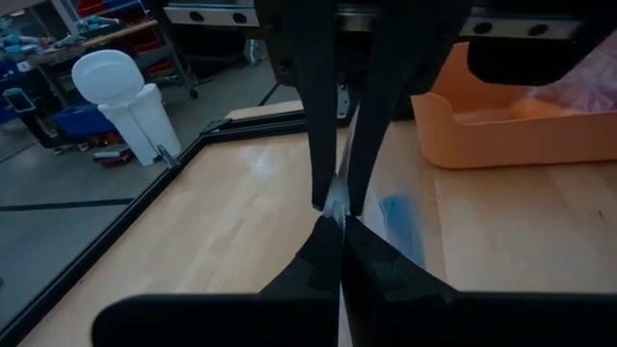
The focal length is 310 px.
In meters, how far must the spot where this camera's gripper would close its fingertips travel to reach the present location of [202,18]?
0.11

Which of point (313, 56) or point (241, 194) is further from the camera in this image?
point (241, 194)

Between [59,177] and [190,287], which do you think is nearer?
[190,287]

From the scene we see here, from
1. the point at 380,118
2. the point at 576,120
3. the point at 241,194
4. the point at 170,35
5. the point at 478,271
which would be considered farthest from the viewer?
the point at 241,194

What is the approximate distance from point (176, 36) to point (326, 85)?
8.9 cm

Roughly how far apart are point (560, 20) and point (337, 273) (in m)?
0.13

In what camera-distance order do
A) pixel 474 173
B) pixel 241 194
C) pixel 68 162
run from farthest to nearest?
pixel 68 162 → pixel 241 194 → pixel 474 173

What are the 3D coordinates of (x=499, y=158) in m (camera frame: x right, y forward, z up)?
(0.237, 0.387, 0.022)

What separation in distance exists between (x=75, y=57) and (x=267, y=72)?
76.99 inches

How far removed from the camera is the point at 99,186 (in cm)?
247.9

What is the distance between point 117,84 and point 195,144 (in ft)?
6.30

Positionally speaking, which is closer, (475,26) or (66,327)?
(475,26)

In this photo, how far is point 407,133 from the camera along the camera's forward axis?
53.1 cm

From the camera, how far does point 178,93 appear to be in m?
4.02

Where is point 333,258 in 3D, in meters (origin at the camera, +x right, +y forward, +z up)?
(0.005, 0.072, -0.019)

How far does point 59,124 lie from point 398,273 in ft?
11.33

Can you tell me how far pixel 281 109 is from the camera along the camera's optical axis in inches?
29.49

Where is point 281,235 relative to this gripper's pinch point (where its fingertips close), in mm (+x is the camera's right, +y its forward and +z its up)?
(-48, 292, -57)

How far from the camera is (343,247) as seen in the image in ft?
0.27

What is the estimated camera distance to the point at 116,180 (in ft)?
8.17

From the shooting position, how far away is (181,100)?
3830 mm

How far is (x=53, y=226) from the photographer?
213.3 cm

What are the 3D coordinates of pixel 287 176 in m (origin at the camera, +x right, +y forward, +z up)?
(-0.037, 0.512, -0.001)

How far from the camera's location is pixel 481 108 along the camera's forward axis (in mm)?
501

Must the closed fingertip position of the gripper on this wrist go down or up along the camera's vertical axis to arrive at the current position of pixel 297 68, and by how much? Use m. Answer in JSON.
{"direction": "up", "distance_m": 0.057}

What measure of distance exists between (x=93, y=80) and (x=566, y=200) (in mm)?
2577

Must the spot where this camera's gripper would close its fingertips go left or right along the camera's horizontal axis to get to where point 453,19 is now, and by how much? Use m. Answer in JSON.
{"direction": "right", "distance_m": 0.040}
